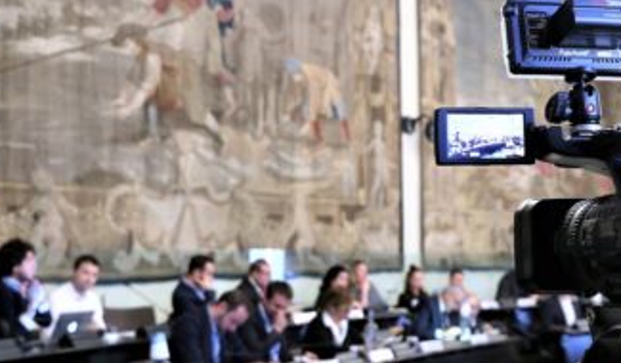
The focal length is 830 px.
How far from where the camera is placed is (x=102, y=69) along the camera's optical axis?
7.11 metres

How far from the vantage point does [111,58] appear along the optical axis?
23.6ft

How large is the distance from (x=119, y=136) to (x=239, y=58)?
1.68 meters

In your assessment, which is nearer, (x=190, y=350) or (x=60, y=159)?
(x=190, y=350)

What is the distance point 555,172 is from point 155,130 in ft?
24.1

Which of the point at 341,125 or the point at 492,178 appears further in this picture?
the point at 492,178

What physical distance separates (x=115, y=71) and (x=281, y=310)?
104 inches

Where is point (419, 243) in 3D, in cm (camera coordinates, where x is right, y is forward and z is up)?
(137, 1037, -78)

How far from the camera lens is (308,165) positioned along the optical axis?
897 centimetres

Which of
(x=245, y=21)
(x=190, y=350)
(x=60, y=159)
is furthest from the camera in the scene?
(x=245, y=21)

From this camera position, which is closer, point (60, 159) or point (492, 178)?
point (60, 159)

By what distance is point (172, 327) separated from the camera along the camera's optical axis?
4.75 metres

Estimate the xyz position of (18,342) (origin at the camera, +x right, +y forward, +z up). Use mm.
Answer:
(-1738, 5006, -965)

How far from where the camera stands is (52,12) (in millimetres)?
6813

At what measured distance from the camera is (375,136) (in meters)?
9.83

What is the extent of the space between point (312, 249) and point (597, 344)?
25.7 ft

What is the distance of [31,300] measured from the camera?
5.63 m

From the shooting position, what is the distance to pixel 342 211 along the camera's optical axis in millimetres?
9324

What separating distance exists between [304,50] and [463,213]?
3392 mm

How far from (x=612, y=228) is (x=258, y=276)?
18.0 feet

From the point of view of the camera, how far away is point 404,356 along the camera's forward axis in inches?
210

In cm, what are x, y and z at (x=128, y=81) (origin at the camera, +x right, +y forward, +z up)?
(-155, 731, 85)

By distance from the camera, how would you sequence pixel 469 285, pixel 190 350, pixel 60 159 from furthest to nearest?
pixel 469 285 > pixel 60 159 > pixel 190 350
